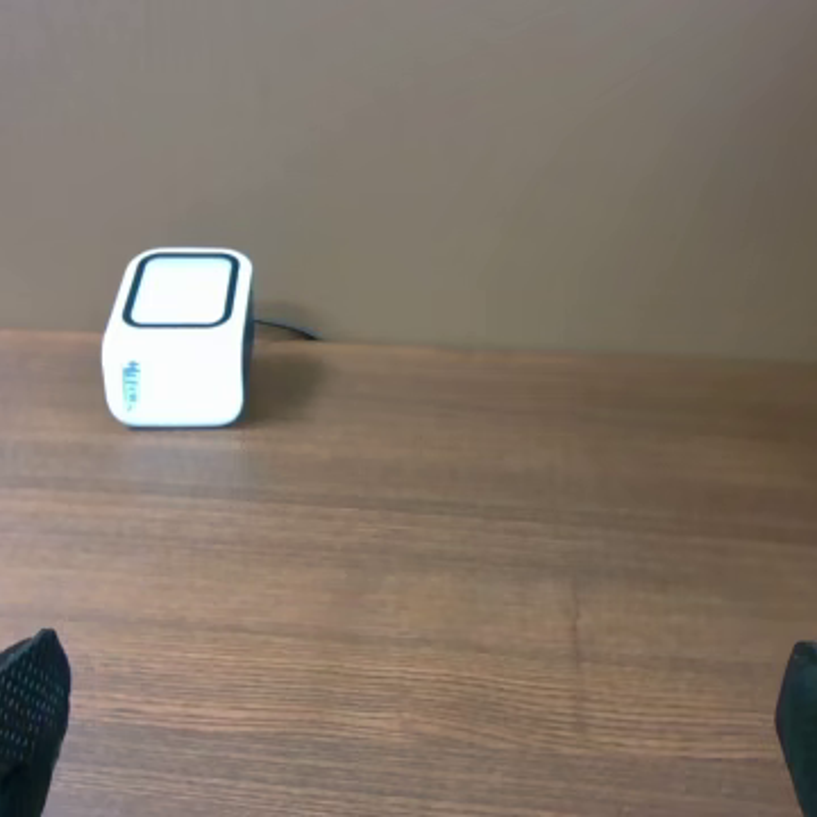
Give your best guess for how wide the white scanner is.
93 millimetres.
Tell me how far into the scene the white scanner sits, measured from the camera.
489 millimetres.
